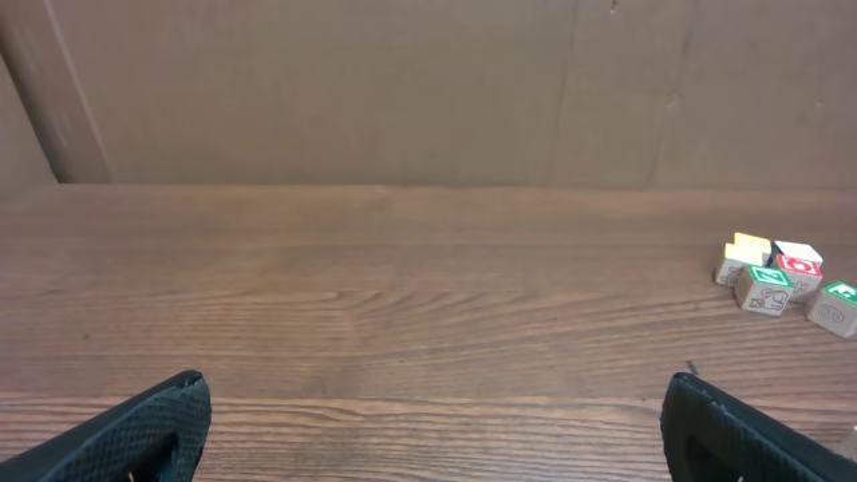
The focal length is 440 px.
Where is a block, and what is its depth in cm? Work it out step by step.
Pixel: (763, 288)
Edges: (759, 312), (768, 268)
Size in the image = √((768 - 759)² + (312 - 268)²) = 45 px
True size ≈ 4.0 cm
Depth = focal length × true size / size in the image = 440 × 4.0 / 45 = 39.1 cm
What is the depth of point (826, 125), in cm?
57.7
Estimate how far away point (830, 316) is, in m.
0.357
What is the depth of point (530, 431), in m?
0.276
